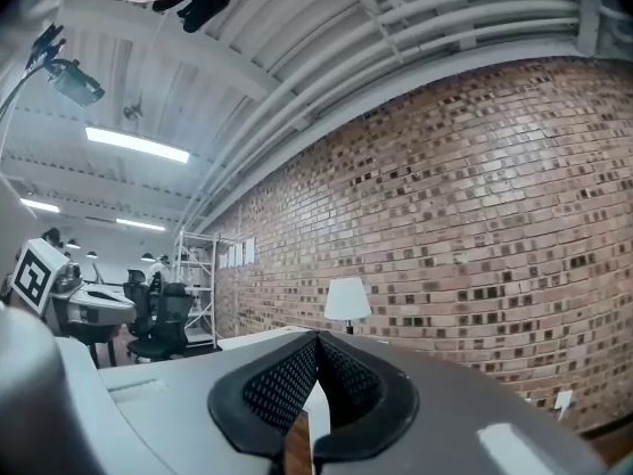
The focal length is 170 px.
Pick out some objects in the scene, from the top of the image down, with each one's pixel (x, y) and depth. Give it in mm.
1. white paper sheet: [249, 254]; 1941 mm
2. white metal shelf: [195, 254]; 2723 mm
3. white table lamp: [346, 301]; 713 mm

